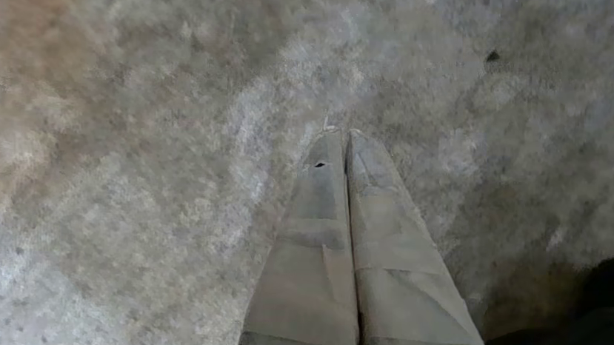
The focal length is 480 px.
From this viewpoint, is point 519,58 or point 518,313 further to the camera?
point 518,313

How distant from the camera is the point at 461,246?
1.748 ft

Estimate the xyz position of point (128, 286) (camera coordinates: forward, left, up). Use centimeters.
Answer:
(54.8, 20.7, -13.3)

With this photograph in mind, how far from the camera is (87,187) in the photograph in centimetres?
53.3

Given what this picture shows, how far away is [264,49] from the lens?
50.7 centimetres

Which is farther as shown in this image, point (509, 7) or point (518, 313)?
point (518, 313)

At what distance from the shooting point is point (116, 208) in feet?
1.755

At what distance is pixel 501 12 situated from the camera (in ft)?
1.626

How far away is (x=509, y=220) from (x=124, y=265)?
1.428 ft

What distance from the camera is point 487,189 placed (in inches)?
20.57

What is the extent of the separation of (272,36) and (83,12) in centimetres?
20.6

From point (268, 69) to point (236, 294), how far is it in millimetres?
256

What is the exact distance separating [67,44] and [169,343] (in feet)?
1.172

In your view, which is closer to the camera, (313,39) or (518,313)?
(313,39)

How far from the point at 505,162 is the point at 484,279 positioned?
13.3cm

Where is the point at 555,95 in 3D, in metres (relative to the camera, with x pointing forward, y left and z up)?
(0.506, -0.260, 0.081)

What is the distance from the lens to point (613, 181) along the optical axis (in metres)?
0.518

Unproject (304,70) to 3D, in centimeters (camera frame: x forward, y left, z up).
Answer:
(50.9, 0.3, 10.8)

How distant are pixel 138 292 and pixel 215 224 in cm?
12.2

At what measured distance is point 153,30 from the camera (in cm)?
50.6

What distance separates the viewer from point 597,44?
0.498 m
